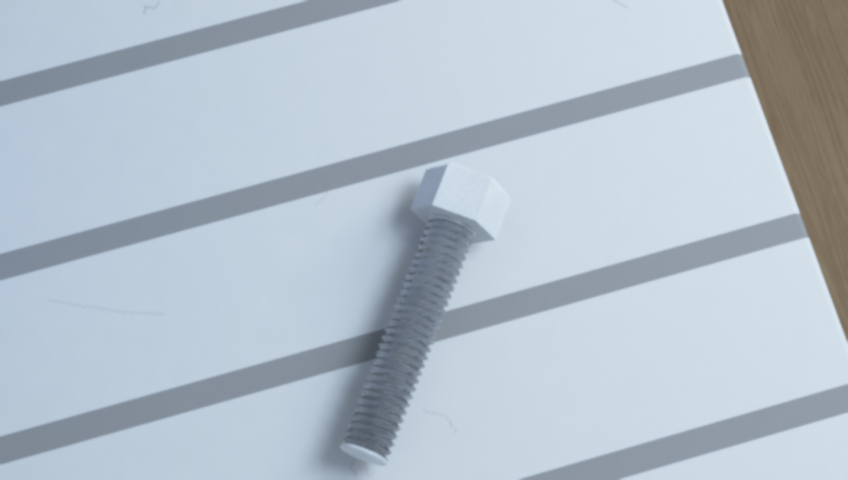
1. Estimate depth: the spot at pixel (674, 68).
Measured from the camera, the spot at pixel (674, 68) is 0.628 m away.
2. Estimate depth: the bolt @ (450, 229).
Measured from the camera, the bolt @ (450, 229) is 0.591 m away.
3. Estimate depth: the spot at pixel (410, 344).
Measured from the camera, the spot at pixel (410, 344) is 0.581 m away.
